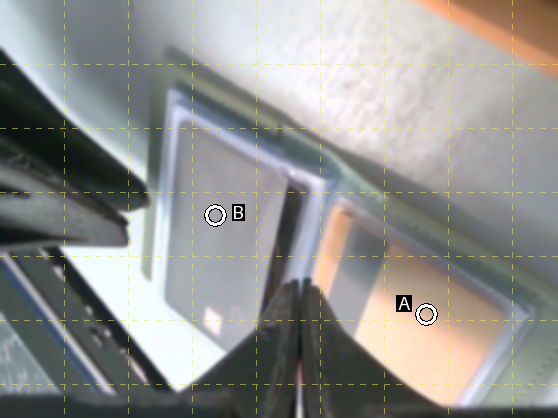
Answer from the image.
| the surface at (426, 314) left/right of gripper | Right. |
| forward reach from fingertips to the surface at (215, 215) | 44 millimeters. |
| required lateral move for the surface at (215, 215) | Left. |
